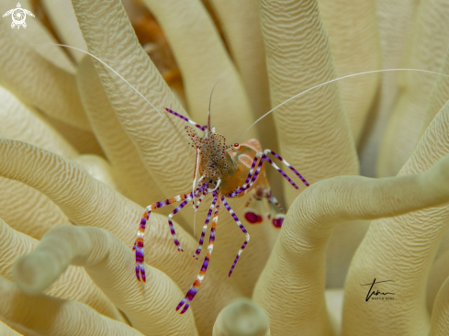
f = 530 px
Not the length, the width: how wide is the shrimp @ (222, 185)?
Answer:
2 cm
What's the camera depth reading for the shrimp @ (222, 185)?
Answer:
7 cm
